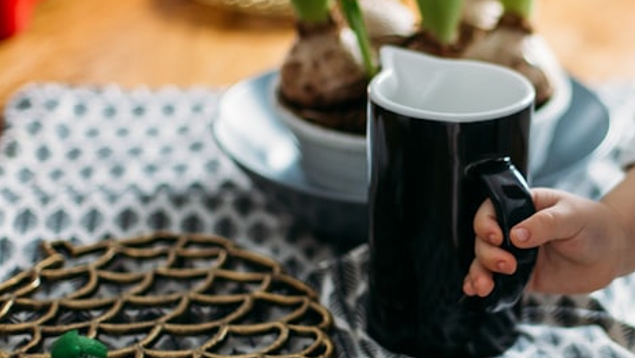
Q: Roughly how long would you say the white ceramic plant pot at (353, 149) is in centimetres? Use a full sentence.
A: In real life, the white ceramic plant pot at (353, 149) is about 15.5 centimeters long.
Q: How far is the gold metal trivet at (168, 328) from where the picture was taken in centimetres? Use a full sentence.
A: The z-distance from the camera to the gold metal trivet at (168, 328) is 114.0 centimeters.
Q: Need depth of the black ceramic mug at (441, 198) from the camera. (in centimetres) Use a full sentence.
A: In this image, the depth of the black ceramic mug at (441, 198) is roughly 109.2 centimeters.
